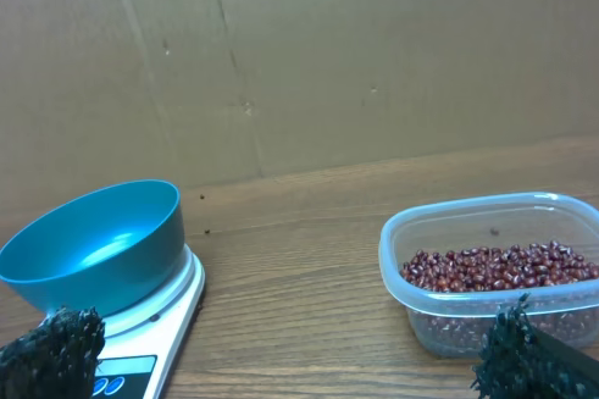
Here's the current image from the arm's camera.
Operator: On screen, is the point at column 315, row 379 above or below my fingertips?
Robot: In the frame, the point at column 315, row 379 is below the fingertips.
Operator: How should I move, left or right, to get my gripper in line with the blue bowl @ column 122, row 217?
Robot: Should be left.
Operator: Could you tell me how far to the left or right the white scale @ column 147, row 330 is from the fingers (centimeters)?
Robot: Just about 13.1 centimeters to the left.
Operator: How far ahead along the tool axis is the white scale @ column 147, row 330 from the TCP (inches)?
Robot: Approx. 7.4 inches.
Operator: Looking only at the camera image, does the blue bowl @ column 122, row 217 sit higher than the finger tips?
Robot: Yes.
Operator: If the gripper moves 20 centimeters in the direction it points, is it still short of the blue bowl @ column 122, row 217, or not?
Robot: Yes
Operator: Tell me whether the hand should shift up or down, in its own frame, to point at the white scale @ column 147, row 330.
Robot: You'd move down.
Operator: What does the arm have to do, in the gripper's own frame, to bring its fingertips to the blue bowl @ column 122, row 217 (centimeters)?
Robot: It's 19.8 centimeters to the left, 14.4 centimeters down and 31.7 centimeters forward in the gripper's frame.
